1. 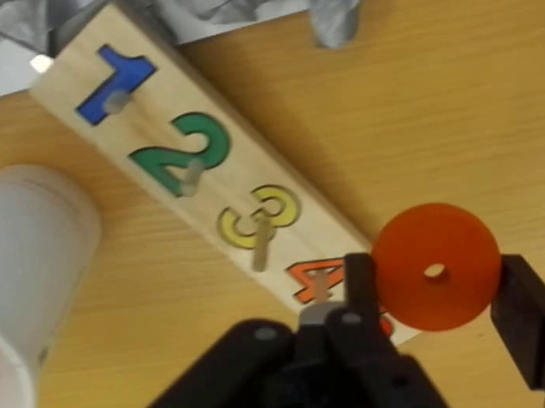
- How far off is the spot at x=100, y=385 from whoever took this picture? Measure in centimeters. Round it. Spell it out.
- thirty-seven centimetres
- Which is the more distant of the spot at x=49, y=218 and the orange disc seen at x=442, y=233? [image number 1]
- the spot at x=49, y=218
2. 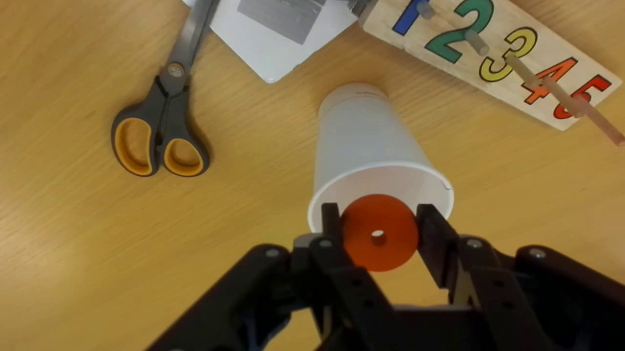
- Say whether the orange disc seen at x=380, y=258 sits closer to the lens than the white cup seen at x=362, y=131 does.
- yes
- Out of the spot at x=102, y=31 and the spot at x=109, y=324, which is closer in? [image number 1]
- the spot at x=102, y=31
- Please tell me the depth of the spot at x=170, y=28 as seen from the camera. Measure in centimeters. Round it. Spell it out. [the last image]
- twenty-four centimetres
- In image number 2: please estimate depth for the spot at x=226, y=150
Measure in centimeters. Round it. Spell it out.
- thirty-two centimetres
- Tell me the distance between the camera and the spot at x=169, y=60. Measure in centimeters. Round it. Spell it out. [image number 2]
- twenty-five centimetres
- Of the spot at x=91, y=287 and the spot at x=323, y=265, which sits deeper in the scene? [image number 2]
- the spot at x=91, y=287
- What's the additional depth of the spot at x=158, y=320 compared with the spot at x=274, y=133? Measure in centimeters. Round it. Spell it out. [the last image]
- twenty-four centimetres
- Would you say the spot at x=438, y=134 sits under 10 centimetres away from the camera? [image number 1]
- no
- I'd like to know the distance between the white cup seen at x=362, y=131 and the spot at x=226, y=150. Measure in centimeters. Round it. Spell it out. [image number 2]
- fifteen centimetres
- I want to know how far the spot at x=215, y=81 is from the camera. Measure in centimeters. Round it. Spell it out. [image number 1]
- twenty-six centimetres
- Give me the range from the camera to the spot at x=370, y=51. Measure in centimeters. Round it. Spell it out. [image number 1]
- twenty-four centimetres
